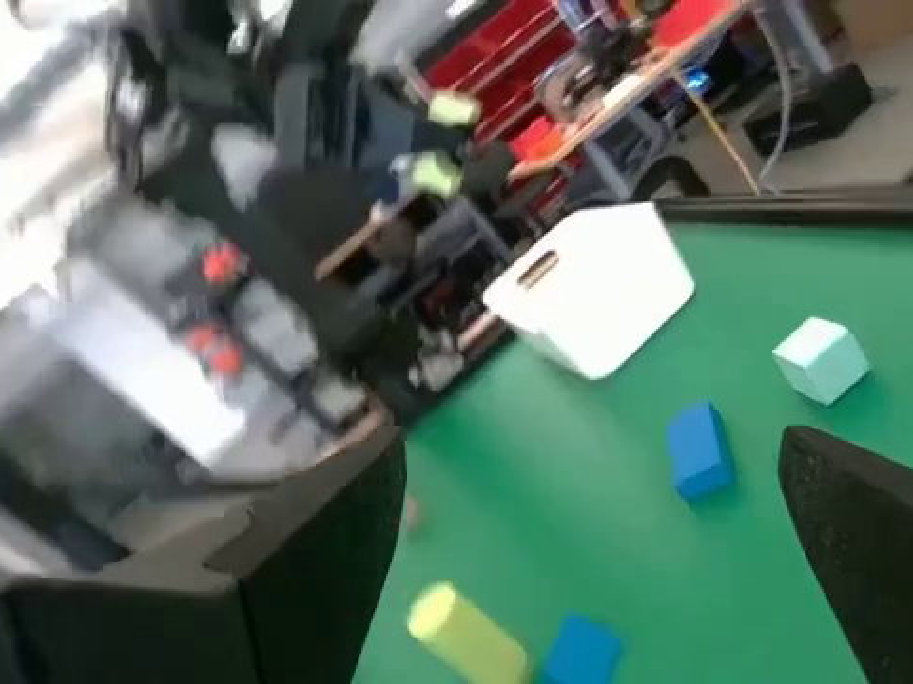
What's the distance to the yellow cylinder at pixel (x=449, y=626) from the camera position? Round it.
roughly 0.29 metres
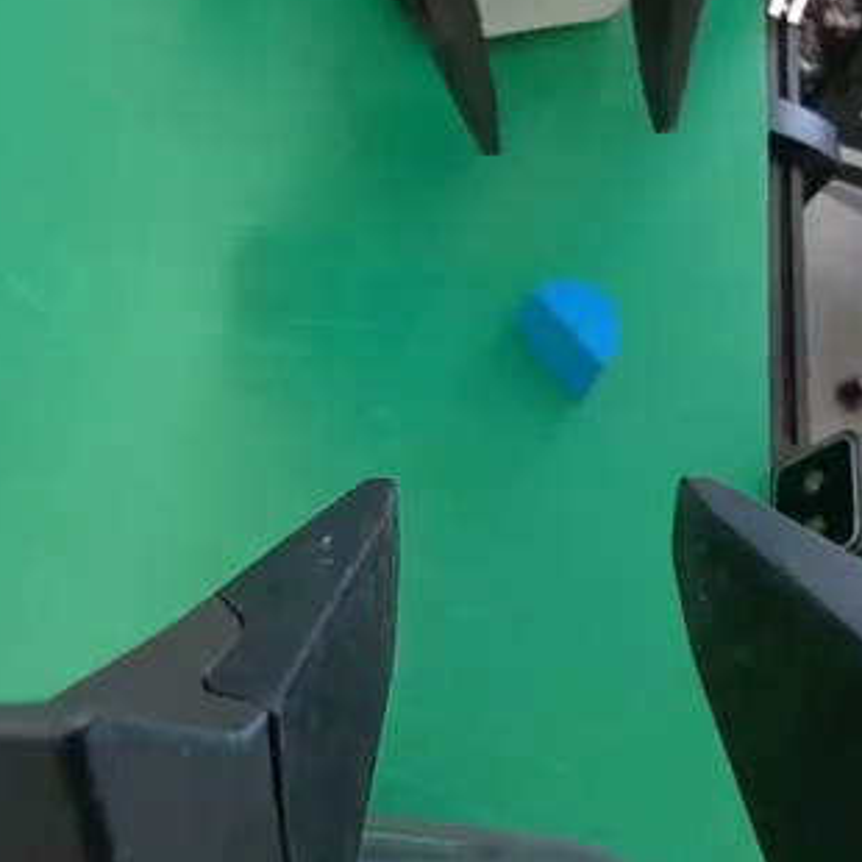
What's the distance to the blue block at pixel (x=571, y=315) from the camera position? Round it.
roughly 0.32 metres
